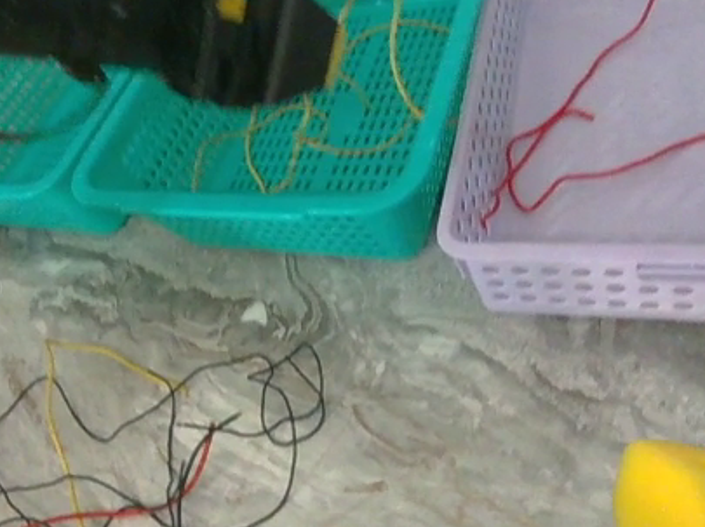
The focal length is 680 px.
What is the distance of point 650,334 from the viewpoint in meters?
0.379

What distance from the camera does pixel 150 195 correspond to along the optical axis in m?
0.418

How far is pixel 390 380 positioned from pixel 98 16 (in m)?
0.258

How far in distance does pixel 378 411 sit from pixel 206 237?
187 millimetres

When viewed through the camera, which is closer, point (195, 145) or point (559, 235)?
point (559, 235)

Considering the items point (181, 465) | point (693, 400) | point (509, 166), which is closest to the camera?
point (693, 400)

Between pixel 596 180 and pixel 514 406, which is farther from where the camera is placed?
pixel 596 180

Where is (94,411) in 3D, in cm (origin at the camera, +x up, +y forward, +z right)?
(-10.5, 47.3, -18.3)

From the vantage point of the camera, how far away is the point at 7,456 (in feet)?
1.561

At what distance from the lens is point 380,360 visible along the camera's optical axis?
422mm

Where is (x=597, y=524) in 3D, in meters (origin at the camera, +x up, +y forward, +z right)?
(-0.122, 0.337, 0.114)

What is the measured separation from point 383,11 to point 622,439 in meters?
0.426

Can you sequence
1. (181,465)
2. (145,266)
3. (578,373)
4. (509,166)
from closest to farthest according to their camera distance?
1. (578,373)
2. (181,465)
3. (509,166)
4. (145,266)

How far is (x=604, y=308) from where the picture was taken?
0.376 metres

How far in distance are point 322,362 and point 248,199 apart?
0.118 m

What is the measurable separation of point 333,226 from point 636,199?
0.182 metres

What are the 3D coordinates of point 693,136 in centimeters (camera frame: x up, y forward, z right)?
(7.9, 43.5, 20.8)

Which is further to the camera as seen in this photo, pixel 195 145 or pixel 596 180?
pixel 195 145

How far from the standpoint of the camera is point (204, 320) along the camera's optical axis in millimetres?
486

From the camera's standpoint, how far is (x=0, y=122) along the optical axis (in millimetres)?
670

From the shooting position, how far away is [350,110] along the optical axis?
1.825 feet

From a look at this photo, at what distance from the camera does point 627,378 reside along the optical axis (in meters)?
0.370

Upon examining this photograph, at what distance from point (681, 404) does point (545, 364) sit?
66 mm
